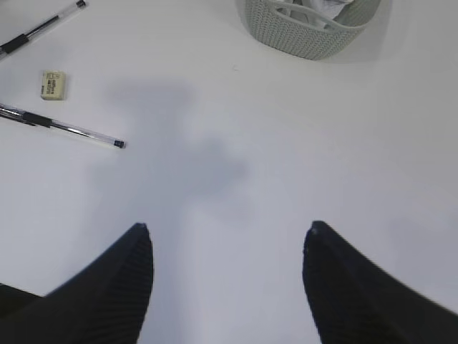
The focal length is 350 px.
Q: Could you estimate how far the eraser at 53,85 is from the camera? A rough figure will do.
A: about 40 cm
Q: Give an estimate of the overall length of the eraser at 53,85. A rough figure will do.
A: about 3 cm
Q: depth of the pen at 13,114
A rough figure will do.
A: about 40 cm
